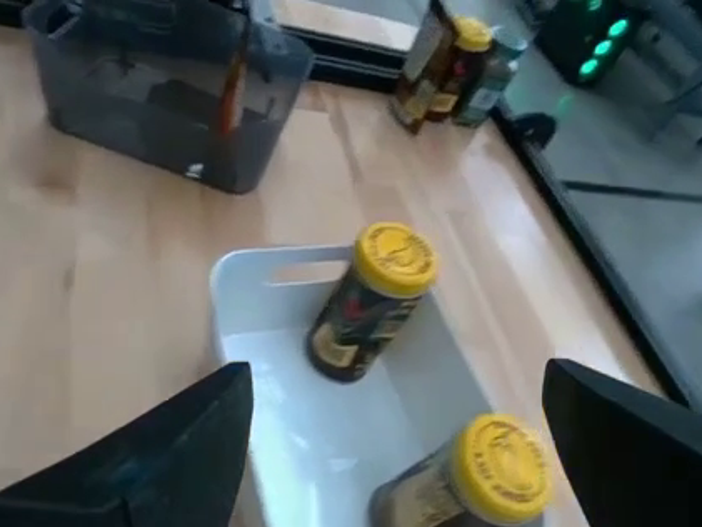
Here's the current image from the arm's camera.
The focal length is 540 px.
To get to the yellow-lidded jar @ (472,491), must the white tray @ (339,434) move right or left in the picture?
right
Is the white tray @ (339,434) a place that the yellow-lidded jar reaches by moving closer to the camera or farther from the camera?
farther
